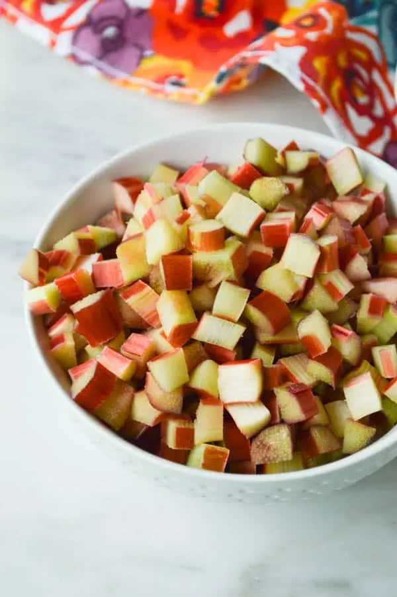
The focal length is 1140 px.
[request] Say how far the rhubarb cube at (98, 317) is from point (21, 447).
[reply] 0.084 m
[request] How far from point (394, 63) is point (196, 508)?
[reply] 0.293 m
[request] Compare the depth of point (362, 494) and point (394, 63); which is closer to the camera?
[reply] point (362, 494)
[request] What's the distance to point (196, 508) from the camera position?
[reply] 0.518 m
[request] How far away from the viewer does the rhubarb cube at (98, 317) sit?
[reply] 0.502 m
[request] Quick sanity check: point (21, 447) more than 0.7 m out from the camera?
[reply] no
